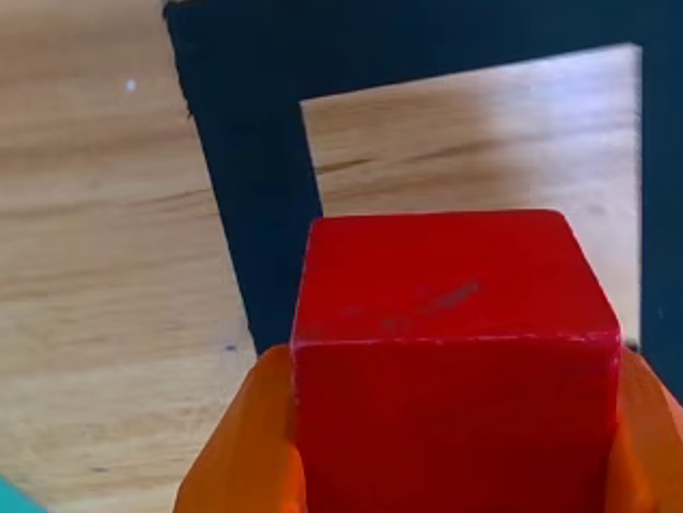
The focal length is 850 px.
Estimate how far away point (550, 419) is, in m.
0.115
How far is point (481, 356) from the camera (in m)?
0.111
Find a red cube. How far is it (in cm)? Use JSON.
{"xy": [457, 339], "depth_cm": 11.0}
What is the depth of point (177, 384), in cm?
18.4
